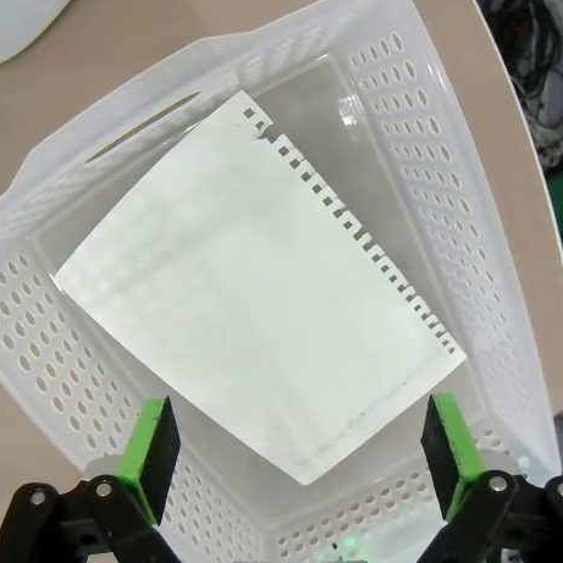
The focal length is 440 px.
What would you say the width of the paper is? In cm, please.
13.9 centimeters

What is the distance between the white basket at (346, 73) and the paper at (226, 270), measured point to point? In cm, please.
11.7 centimeters

